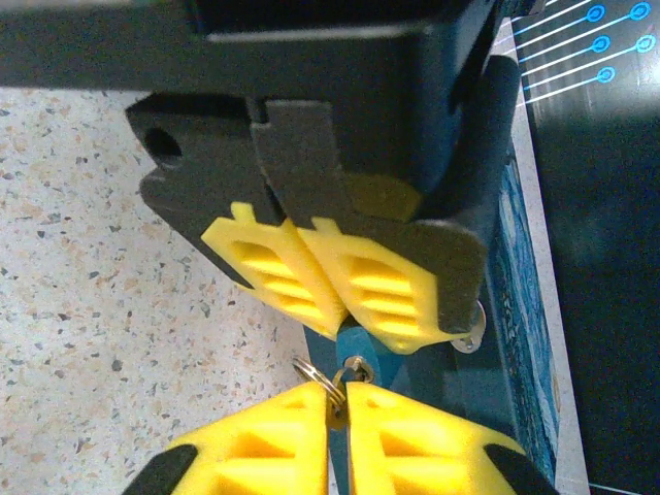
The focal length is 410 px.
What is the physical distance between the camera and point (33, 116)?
124mm

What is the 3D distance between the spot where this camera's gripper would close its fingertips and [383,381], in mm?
13

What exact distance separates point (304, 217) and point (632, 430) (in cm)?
60.4

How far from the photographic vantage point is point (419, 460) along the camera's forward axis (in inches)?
2.33

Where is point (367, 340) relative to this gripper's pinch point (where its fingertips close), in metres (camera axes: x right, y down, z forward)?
(0.007, -0.014, 0.002)

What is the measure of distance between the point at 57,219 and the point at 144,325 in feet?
0.145

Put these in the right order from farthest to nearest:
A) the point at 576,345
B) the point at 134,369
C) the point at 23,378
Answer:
the point at 576,345 > the point at 134,369 > the point at 23,378

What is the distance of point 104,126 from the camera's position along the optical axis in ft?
0.456

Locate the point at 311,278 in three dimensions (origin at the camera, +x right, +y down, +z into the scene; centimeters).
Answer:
(-0.4, 0.5, 7.3)

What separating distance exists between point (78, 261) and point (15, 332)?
0.026 meters

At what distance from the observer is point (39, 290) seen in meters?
0.120

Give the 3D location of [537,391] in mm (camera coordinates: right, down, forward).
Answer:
(84, 57, 164)

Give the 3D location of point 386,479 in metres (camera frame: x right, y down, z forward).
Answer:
(0.008, 0.031, 0.055)

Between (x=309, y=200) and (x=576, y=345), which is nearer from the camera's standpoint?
(x=309, y=200)

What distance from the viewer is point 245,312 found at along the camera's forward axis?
0.562 ft

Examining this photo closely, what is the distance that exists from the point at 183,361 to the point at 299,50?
13.9 centimetres

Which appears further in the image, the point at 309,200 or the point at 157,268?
the point at 157,268

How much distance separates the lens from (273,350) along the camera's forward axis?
0.588ft

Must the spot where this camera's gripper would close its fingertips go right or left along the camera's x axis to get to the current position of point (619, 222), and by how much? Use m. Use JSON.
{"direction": "right", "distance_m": 0.338}

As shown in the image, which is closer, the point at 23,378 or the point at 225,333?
the point at 23,378

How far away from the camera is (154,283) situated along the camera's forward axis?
0.476 feet

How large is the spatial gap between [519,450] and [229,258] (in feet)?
0.191

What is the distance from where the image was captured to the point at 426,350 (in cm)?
13.3

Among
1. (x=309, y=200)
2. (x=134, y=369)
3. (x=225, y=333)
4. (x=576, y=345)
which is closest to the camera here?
(x=309, y=200)

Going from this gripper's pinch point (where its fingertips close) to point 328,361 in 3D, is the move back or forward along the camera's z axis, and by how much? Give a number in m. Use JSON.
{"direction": "forward", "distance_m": 0.077}

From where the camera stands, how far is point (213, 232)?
2.62 inches

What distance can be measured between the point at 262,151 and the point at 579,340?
58.1 cm
